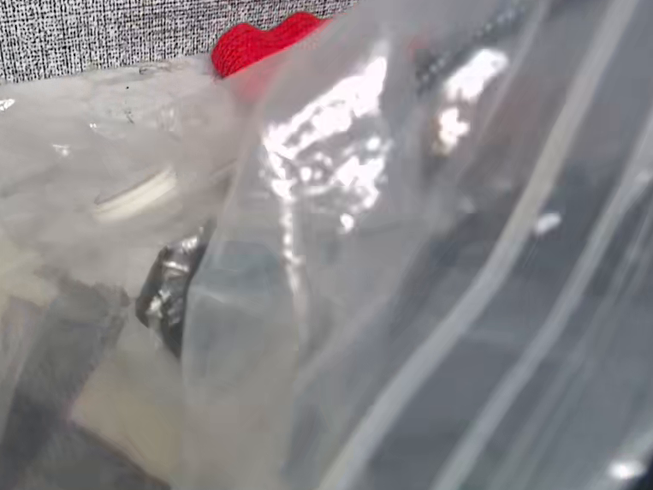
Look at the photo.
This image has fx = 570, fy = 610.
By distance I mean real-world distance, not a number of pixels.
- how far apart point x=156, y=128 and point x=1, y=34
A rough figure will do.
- 16 cm
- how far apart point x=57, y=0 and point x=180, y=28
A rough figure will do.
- 12 cm
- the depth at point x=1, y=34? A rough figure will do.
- 45 cm
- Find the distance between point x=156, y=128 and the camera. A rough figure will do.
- 46 cm
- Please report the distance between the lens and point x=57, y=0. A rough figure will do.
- 47 cm
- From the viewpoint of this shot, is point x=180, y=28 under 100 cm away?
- yes
